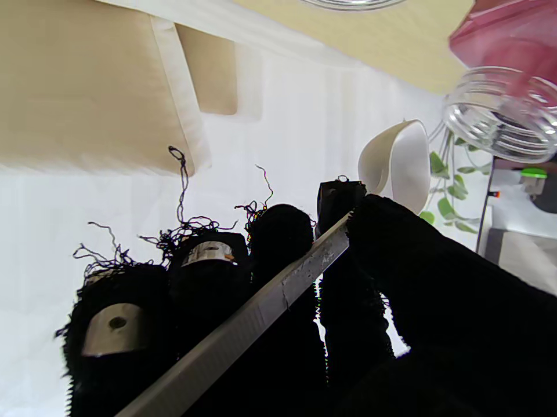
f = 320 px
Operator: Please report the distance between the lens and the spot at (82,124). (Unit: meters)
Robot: About 0.377 meters
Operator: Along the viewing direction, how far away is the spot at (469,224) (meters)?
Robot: About 0.970 meters
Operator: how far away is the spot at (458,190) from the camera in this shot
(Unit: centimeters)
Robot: About 94.3 centimeters
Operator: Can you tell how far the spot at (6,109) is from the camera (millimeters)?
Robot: About 337 millimeters
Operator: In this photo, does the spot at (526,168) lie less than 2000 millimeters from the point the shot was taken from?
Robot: No
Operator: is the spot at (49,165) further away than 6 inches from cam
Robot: Yes
